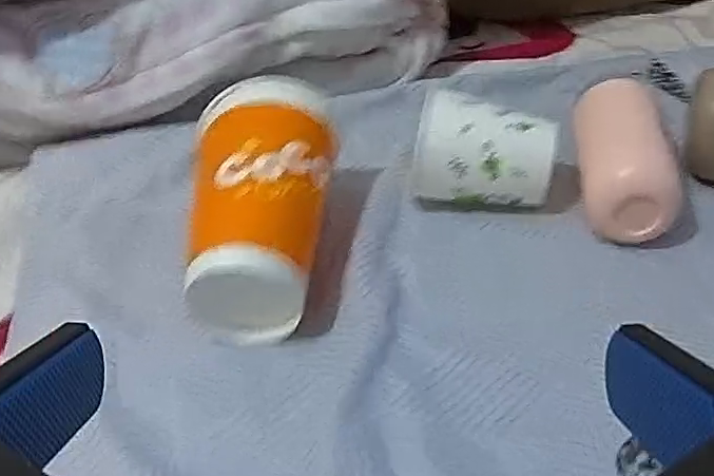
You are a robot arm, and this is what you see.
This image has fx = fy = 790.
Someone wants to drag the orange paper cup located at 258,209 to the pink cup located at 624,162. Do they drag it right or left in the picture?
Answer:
right
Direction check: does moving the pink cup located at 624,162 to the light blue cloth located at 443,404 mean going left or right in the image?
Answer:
left
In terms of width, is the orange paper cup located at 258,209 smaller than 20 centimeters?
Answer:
yes
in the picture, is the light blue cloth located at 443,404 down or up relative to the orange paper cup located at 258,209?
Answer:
down
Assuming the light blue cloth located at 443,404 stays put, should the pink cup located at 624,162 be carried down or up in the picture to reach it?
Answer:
down
